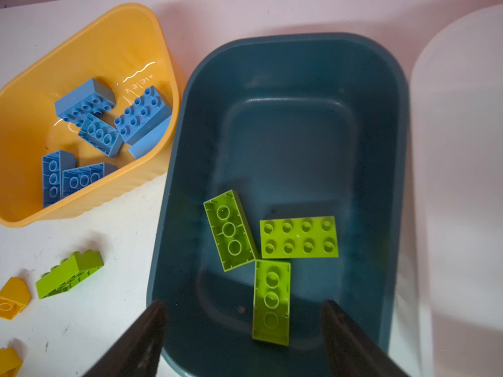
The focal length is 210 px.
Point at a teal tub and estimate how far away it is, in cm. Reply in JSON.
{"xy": [377, 166], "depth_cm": 16.0}
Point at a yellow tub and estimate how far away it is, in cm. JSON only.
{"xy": [18, 139], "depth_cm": 27.4}
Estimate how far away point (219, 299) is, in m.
0.215
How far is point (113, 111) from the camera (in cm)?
28.4
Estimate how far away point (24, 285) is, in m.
0.288
